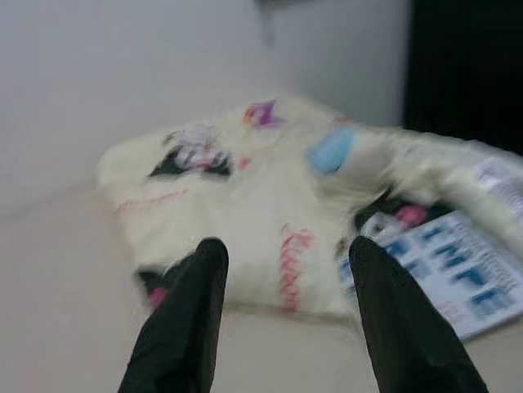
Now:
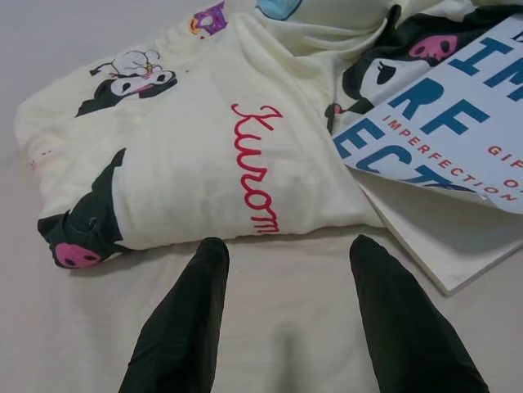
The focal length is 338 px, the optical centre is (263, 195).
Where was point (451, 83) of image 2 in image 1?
[416, 244]
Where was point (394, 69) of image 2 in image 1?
[385, 223]
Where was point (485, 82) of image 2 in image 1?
[434, 249]
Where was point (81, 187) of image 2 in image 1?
[168, 247]
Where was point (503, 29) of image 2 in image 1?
[451, 218]
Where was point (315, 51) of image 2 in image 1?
[340, 196]
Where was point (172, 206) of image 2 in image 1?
[237, 282]
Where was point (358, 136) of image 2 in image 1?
hidden
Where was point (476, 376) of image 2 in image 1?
on the gripper
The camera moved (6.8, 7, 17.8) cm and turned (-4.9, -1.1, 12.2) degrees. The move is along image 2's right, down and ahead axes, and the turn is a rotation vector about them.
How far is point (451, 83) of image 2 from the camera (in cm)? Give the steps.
Same point in image 1: (416, 244)
Lens distortion: small
Without the rotation = (416, 244) rotated by (4.9, 1.1, -12.2) degrees = (427, 181)
Shift in y = 181 − 83 = 98 px
Pixels from centre = 181 − 195 = -14 px
Depth = (focal length × move down − pixels from centre × move ahead) / shift = (338 × 7 − (-14) × 17.8) / 98 = (2366 − (-249.2)) / 98 = 2615.2 / 98 = 26.7 cm
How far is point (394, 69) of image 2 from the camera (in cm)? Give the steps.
Same point in image 1: (385, 223)
Lens distortion: small
Without the rotation = (385, 223) rotated by (4.9, 1.1, -12.2) degrees = (392, 167)
Shift in y = 167 − 69 = 98 px
Pixels from centre = 167 − 195 = -28 px
Depth = (focal length × move down − pixels from centre × move ahead) / shift = (338 × 7 − (-28) × 17.8) / 98 = (2366 − (-498.4)) / 98 = 2864.4 / 98 = 29.2 cm
